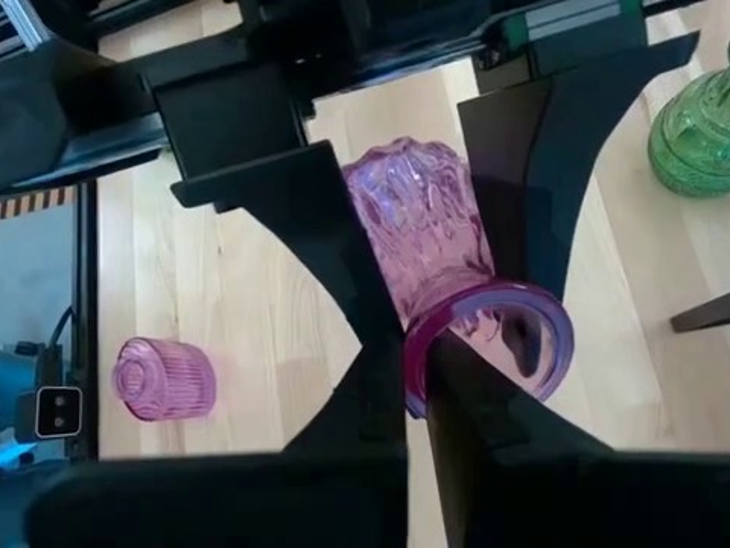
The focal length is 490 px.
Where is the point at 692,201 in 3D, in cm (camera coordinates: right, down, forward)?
(24.2, -5.3, 36.5)

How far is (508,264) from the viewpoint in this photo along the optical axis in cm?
12.4

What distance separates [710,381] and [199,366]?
1.256 feet

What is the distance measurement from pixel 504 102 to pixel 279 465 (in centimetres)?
10.5

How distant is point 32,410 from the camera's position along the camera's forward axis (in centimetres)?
41.0

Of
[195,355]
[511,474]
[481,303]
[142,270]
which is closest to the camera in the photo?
[511,474]

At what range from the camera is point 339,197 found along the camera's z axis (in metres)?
0.10

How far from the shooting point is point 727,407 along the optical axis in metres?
0.33

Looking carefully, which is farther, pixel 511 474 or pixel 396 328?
pixel 396 328

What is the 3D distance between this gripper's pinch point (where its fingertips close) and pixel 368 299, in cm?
1.5

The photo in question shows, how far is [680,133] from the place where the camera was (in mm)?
320

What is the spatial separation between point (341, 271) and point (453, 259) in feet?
0.09

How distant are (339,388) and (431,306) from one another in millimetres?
37

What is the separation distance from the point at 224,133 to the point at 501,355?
3.22 inches

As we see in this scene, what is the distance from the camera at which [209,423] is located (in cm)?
43.7

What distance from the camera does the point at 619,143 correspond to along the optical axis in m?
0.39

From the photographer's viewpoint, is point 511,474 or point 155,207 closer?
point 511,474

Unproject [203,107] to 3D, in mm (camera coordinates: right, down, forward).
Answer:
(-31, -32, 93)

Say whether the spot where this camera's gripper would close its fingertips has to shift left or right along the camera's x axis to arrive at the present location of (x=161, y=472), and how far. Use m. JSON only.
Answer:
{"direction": "left", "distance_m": 0.024}

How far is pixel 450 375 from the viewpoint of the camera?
0.266 ft

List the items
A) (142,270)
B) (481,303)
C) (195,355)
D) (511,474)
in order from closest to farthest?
(511,474) → (481,303) → (195,355) → (142,270)

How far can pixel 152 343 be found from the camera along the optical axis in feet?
1.27

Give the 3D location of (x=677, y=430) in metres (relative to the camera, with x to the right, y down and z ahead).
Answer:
(0.212, 0.106, 0.336)

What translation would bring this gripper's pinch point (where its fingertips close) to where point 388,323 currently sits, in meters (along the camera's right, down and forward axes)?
(-0.003, -0.007, 0.005)

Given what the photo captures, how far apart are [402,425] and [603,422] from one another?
13.28 inches

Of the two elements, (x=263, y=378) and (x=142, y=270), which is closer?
(x=263, y=378)

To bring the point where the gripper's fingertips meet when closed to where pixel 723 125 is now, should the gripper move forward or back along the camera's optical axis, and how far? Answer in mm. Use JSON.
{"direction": "forward", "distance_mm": 189}
